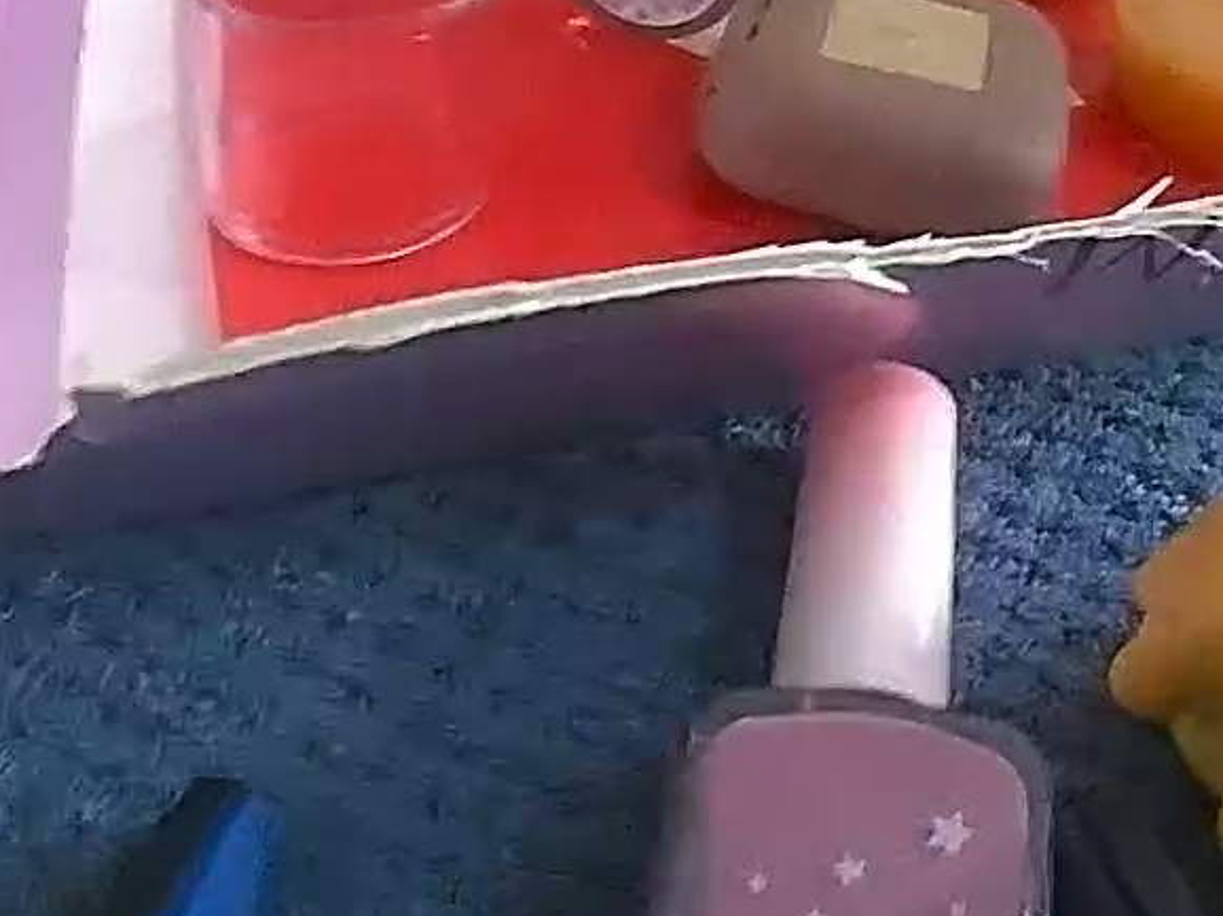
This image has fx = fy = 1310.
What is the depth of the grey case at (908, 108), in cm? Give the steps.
Real span: about 4.8 cm
Opposite edges: (705, 68), (1068, 140)
Apparent span = sqrt((1068 - 705)^2 + (140 - 68)^2) = 370 px
Depth = focal length * real span / apparent span = 1310 * 4.8 / 370 = 17.0 cm
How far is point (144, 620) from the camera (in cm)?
13.3
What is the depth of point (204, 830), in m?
0.101
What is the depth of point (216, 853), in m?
0.099
